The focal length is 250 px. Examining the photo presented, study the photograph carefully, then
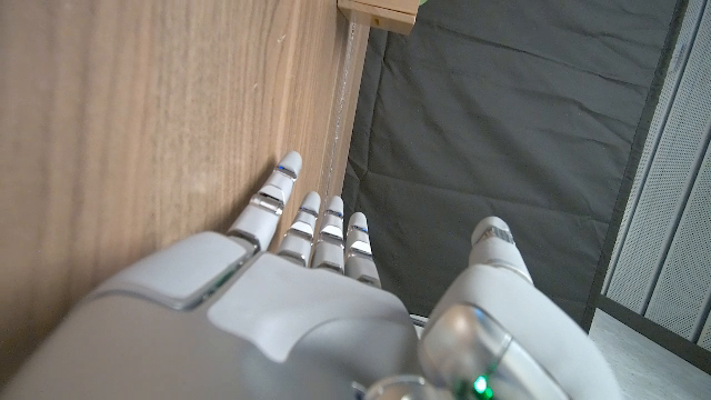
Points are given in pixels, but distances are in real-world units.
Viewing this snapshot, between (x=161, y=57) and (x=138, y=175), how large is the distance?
3.6 cm

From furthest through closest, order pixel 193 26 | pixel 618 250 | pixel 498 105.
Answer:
pixel 618 250 > pixel 498 105 > pixel 193 26

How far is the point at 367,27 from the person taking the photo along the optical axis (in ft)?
1.884

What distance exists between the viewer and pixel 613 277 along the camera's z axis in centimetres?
139.8

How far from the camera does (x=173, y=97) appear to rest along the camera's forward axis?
0.284ft

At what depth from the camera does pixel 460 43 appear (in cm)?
67.2

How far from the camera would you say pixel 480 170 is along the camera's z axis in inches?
28.11

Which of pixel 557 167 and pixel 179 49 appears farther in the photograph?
pixel 557 167

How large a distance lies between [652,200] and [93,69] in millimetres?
2034

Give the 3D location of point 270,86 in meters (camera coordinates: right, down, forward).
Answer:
(-0.057, -0.072, 0.157)

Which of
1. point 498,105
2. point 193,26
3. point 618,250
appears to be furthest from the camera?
point 618,250

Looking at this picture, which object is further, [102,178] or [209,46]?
[209,46]

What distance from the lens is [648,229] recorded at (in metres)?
1.295

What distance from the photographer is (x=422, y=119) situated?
0.693m

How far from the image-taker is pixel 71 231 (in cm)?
6.4

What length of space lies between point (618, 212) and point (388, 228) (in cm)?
69.1

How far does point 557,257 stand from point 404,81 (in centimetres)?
66.5

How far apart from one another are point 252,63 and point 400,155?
23.66 inches

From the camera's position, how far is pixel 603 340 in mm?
1088

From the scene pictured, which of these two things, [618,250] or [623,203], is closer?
[623,203]

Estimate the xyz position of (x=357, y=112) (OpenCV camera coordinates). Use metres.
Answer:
(-0.008, -0.247, 0.688)

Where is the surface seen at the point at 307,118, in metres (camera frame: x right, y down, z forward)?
(-0.053, -0.083, 0.246)

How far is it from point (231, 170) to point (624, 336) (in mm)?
1805
